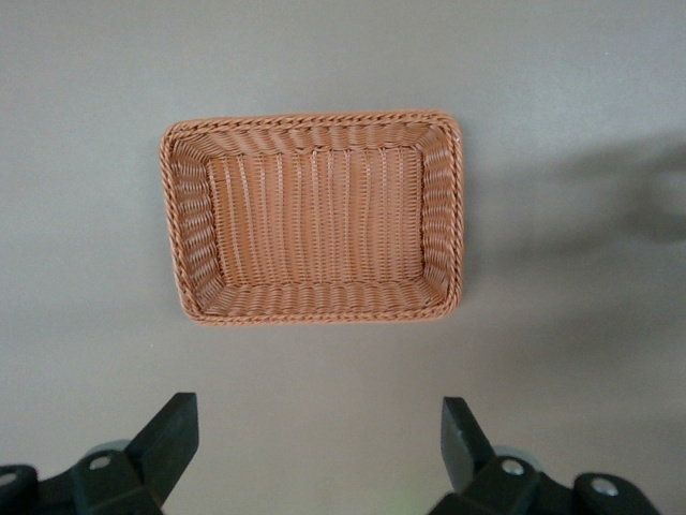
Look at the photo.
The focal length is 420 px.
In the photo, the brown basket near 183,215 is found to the left of the gripper.
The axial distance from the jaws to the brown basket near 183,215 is 34.5 cm.
